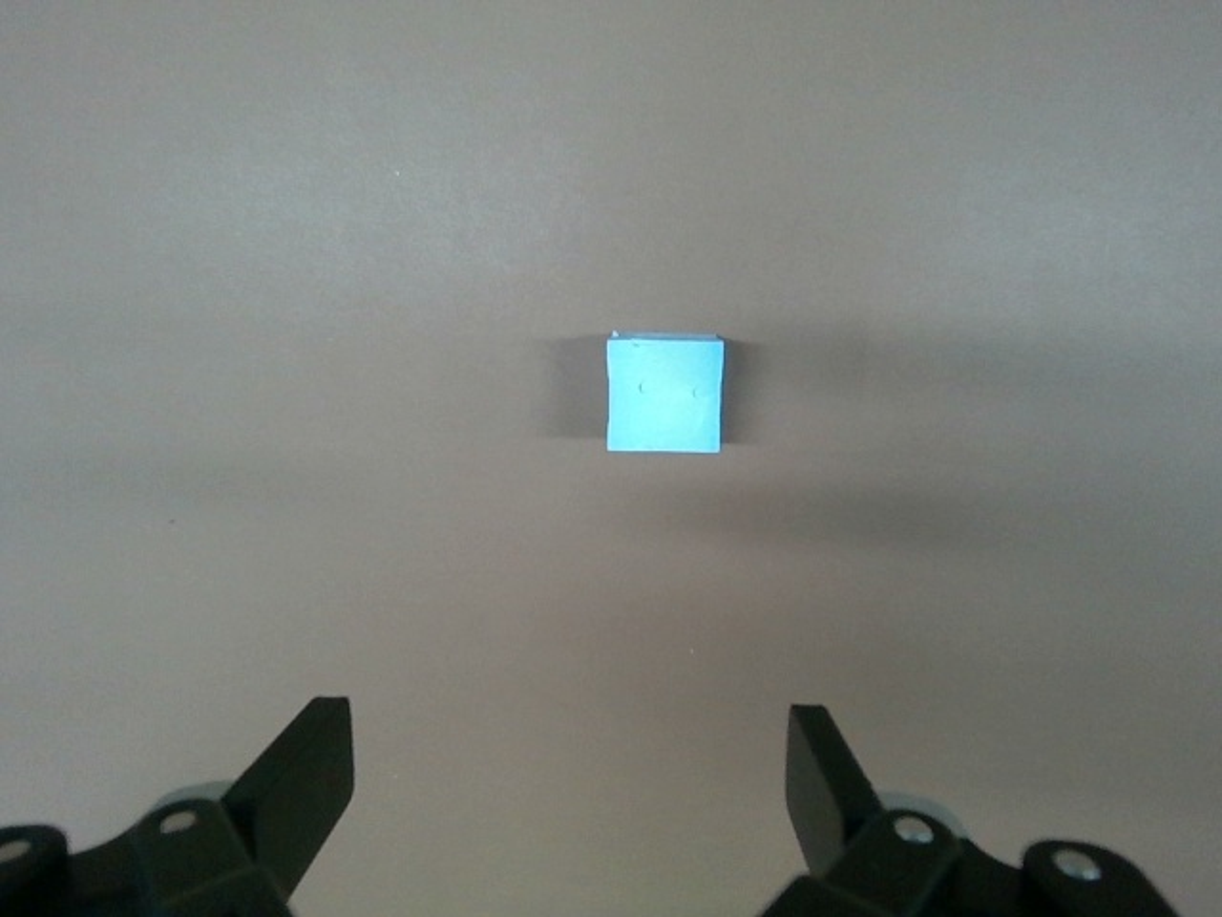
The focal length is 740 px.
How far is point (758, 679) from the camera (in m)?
0.493
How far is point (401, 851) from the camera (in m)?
0.539
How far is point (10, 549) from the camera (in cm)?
49.2
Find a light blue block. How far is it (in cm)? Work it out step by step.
Pixel: (663, 377)
Opposite edges: (665, 335), (665, 451)
Size in pixels = 451 − 335 = 116 px
Physical size ≈ 6.2 cm
Depth = focal length × physical size / size in pixels = 740 × 6.2 / 116 = 39.6 cm
